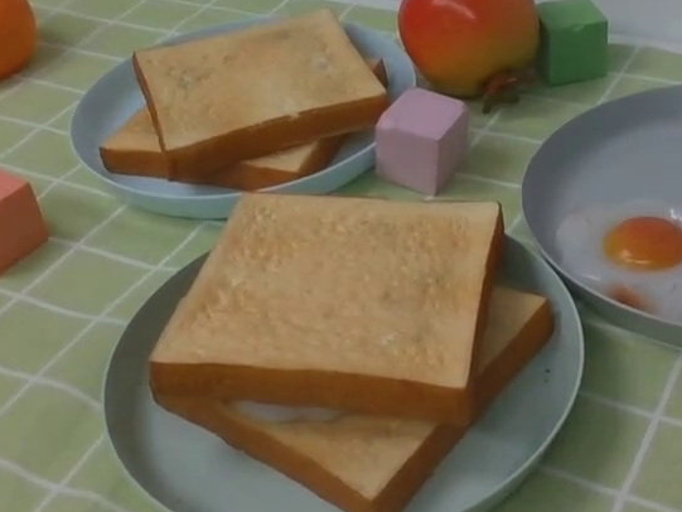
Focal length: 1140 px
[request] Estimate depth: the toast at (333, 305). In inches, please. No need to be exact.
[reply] roughly 17in
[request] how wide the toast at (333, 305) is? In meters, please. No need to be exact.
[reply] roughly 0.12m
